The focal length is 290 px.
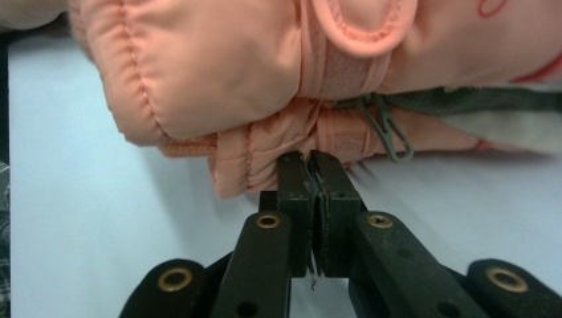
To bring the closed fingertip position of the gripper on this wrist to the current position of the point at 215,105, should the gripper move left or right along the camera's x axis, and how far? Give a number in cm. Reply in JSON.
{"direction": "left", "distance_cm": 2.9}

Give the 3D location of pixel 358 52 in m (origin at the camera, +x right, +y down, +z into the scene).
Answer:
(0.022, -0.030, 0.081)

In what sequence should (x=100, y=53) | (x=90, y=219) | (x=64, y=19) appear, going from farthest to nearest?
1. (x=64, y=19)
2. (x=90, y=219)
3. (x=100, y=53)

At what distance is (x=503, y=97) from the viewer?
11.7cm

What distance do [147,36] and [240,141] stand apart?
40 mm

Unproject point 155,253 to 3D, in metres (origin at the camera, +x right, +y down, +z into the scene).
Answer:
(-0.054, 0.041, 0.125)

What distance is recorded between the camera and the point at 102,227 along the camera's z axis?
135 mm

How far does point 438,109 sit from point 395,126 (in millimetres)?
19

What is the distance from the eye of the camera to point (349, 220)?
0.07m

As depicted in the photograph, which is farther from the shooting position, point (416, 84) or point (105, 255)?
point (105, 255)

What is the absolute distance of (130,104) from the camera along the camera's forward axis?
8.2 cm

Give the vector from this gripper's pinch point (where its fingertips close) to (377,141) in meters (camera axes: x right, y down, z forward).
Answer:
(0.029, -0.013, 0.001)

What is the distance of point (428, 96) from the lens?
117 mm

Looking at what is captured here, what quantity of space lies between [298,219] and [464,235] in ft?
0.24

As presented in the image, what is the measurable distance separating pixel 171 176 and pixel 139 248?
0.04 m

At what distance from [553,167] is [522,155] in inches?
0.40

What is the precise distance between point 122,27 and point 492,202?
0.14m

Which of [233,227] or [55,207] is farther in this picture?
[55,207]

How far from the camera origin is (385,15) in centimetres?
8.0

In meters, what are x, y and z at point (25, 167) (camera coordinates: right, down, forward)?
(-0.146, 0.005, 0.164)

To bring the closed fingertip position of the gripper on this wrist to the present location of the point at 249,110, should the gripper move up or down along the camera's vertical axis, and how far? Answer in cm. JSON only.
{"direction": "up", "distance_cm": 2.0}

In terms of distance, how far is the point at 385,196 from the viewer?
0.394 feet

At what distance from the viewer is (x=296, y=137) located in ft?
0.32

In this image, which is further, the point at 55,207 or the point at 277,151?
the point at 55,207

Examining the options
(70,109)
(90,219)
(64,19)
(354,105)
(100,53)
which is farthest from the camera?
(64,19)

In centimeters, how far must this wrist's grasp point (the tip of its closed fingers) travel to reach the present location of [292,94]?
3.8

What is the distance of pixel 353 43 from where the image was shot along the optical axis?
0.08 m
